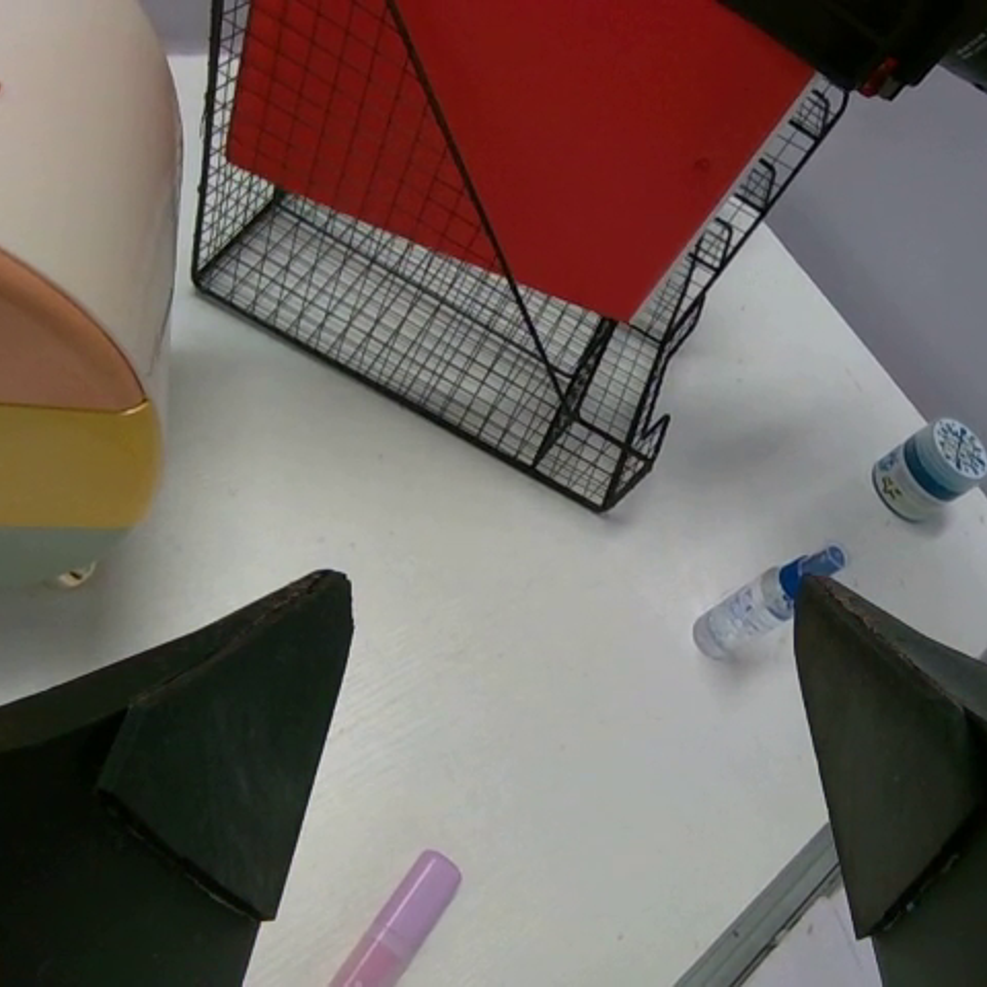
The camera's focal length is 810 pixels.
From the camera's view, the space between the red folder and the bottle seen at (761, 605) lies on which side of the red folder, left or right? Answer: Right
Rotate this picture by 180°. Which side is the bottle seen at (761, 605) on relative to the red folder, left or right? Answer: Left
